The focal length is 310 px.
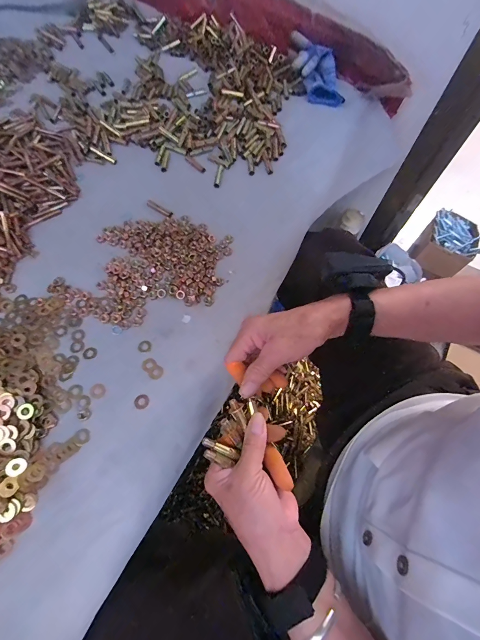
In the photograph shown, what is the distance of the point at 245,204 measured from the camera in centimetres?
51.4

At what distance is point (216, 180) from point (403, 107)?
1.616ft

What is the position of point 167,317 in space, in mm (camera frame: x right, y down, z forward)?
(-96, -4, 415)

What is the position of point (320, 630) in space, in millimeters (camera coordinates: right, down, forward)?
(65, 249, 251)

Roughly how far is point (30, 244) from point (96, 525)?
388 millimetres

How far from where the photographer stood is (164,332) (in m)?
0.407

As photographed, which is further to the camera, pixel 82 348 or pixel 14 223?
pixel 14 223

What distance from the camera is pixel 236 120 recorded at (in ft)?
1.969

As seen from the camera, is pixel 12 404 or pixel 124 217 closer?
pixel 12 404

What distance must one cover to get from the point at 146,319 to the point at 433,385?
1.423ft

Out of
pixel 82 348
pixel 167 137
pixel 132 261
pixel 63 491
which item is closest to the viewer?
pixel 63 491

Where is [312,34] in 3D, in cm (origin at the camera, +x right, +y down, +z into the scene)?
(14.8, -57.9, 63.6)

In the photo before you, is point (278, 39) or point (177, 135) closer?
point (177, 135)

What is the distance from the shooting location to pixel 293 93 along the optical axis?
2.124ft

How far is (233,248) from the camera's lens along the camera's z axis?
0.467m

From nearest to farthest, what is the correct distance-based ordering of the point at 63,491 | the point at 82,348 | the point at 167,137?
1. the point at 63,491
2. the point at 82,348
3. the point at 167,137

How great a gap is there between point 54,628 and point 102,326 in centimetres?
30.1

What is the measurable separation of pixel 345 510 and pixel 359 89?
2.555 feet

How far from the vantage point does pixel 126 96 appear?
0.628 m

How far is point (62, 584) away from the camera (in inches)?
11.80

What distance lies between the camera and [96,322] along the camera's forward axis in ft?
1.351

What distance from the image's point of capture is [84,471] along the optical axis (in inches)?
13.17

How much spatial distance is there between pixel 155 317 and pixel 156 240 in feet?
0.411
